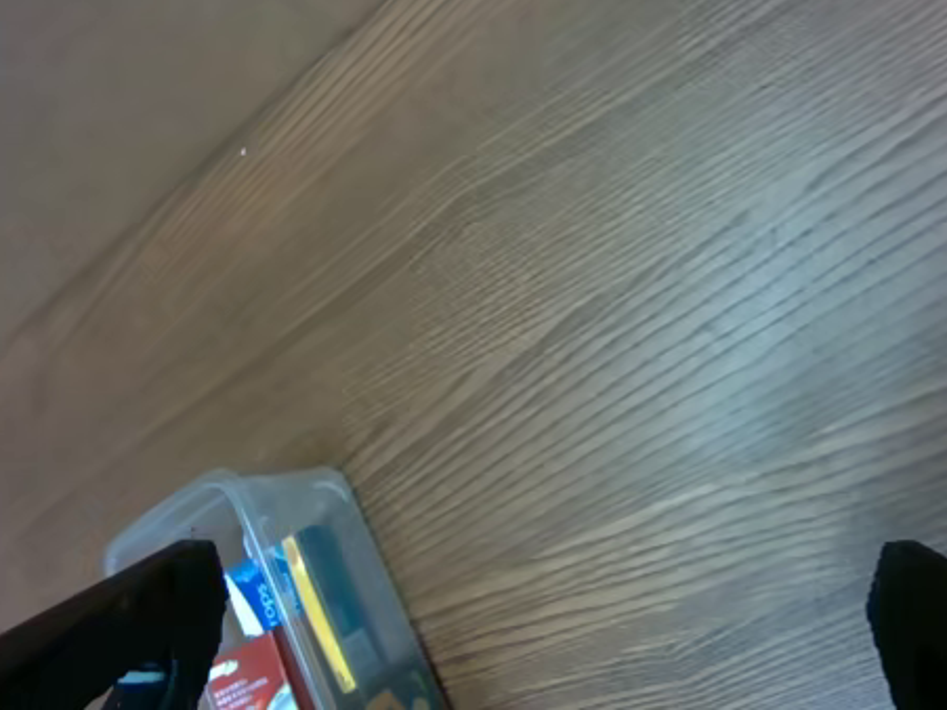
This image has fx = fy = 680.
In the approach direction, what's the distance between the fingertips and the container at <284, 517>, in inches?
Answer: I'd say 10.2 in.
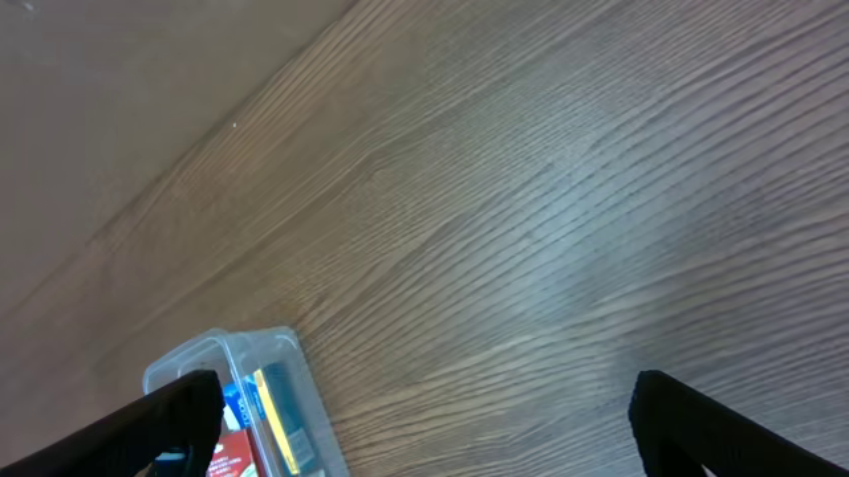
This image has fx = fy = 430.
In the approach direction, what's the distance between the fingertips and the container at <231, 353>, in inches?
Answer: I'd say 9.1 in.
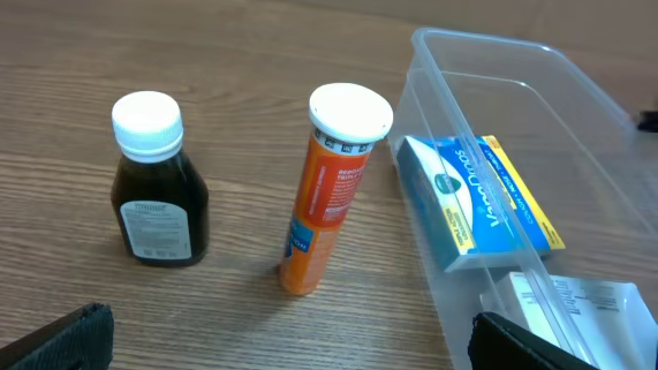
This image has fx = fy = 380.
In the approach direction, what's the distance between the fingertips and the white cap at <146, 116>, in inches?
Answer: I'd say 3.6 in.
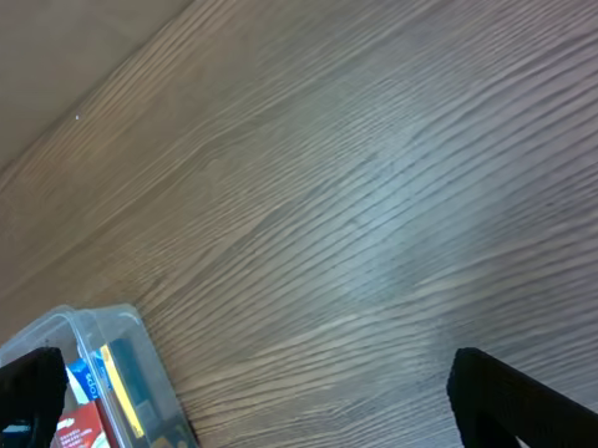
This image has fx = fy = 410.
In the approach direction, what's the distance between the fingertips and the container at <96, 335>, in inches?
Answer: I'd say 10.1 in.
